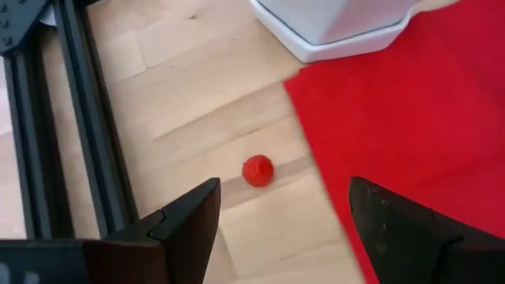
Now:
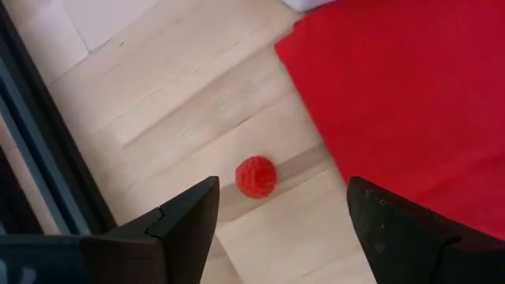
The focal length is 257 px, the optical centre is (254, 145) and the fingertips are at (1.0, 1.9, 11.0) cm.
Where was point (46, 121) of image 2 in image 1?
[103, 112]
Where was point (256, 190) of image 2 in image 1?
[258, 179]
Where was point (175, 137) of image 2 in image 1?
[197, 137]
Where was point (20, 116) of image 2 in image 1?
[88, 109]
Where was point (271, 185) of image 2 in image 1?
[270, 179]
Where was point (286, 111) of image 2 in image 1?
[287, 128]
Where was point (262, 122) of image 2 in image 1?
[268, 133]
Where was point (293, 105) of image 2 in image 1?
[293, 124]
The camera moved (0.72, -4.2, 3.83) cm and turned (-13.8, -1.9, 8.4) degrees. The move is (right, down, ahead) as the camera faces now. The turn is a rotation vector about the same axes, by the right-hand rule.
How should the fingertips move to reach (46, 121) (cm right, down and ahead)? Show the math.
Match in image 1: (103, 112)
Lens distortion: small
Corrected for the turn = (103, 112) rotated by (13.8, 1.9, -8.4) degrees = (99, 71)
Parallax in x = 99 - 46 = 53 px
Pixels from centre = 99 - 254 = -155 px
Depth = (focal length * move right - pixels from centre * move ahead) / parallax = (257 * 0.72 - (-155) * 3.83) / 53 = (185.04 - (-593.65)) / 53 = 778.69 / 53 = 14.7 cm
Right of the camera ≈ -12.1 cm
Down from the camera ≈ -1.4 cm
From the fingertips = (right, down, depth) - fingertips = (-12.1, -1.4, 14.7) - (1.0, 1.9, 11.0) = (-13.1, -3.3, 3.7) cm
Would closing now pinch that exact spot? no
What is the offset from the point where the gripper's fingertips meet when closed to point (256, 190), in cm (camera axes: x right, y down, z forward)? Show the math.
Match in image 1: (258, 179)
Lens distortion: small
Corrected for the turn = (258, 179) rotated by (13.8, 1.9, -8.4) degrees = (267, 115)
Parallax in y = 115 - 190 = -75 px
Pixels from centre = 115 - 145 = -30 px
Depth = (focal length * move down - pixels from centre * move ahead) / parallax = (257 * (-4.2) - (-30) * 3.83) / (-75) = (-1079.4 - (-114.9)) / (-75) = -964.5 / (-75) = 12.9 cm
Right of the camera = (x - centre x) * depth / focal length = (256 - 254) * 12.9 / 257 = 0.1 cm
Down from the camera = (y - centre y) * depth / focal length = (190 - 145) * 12.9 / 257 = 2.3 cm
From the fingertips = (right, down, depth) - fingertips = (0.1, 2.3, 12.9) - (1.0, 1.9, 11.0) = (-0.9, 0.4, 1.9) cm
Would closing now pinch that exact spot? no
